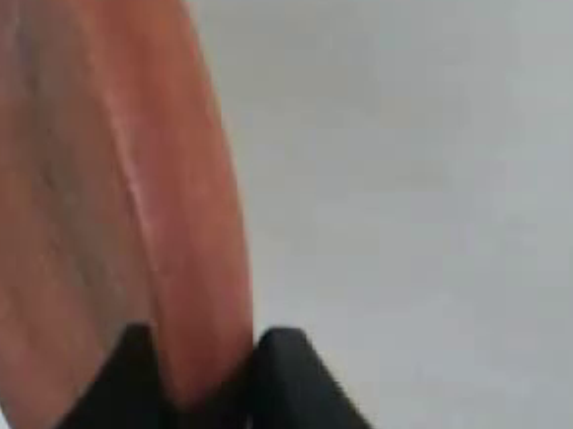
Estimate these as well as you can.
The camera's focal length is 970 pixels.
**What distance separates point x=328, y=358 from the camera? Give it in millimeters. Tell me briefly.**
Roughly 302mm from the viewpoint.

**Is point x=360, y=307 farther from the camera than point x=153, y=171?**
Yes.

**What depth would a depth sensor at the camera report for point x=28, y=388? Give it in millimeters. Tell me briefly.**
191mm from the camera.

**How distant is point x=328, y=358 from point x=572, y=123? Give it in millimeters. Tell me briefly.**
I'd say 99mm.

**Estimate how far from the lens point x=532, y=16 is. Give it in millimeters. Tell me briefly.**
About 292mm from the camera.

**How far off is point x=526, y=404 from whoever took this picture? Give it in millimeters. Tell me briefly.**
About 297mm.

